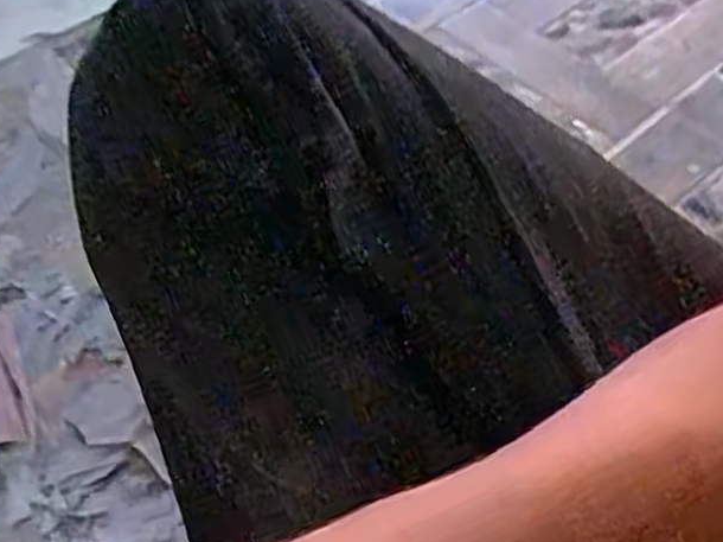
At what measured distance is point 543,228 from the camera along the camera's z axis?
434 mm

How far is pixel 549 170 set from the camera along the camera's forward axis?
1.388 feet

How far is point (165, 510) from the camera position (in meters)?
0.532

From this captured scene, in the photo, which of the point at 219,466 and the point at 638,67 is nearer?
the point at 219,466

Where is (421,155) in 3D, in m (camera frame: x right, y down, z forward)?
(0.026, -0.050, 0.404)

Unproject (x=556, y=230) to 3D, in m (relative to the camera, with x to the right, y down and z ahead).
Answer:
(0.091, -0.019, 0.435)

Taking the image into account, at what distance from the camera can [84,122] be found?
36.8cm

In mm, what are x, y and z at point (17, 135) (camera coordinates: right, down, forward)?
(-271, -106, 723)

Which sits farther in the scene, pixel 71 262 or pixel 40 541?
pixel 71 262

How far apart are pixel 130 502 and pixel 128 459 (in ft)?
0.096

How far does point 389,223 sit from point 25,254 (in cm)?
34.3

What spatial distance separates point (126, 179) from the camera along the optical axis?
1.260 ft

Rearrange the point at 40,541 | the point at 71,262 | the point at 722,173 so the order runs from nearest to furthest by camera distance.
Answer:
the point at 40,541, the point at 71,262, the point at 722,173

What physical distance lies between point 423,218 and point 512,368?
0.093 meters

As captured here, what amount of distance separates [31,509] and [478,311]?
288 millimetres

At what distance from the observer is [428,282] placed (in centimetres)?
43.3

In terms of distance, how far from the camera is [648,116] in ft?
2.555

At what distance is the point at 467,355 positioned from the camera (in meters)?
0.453

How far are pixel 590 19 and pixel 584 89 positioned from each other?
10.4cm

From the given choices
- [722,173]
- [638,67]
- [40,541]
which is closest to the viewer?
[40,541]

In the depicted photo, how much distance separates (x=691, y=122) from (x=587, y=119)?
0.295 feet

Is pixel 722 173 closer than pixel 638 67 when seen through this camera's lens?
Yes

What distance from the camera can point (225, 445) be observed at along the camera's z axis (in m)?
0.436
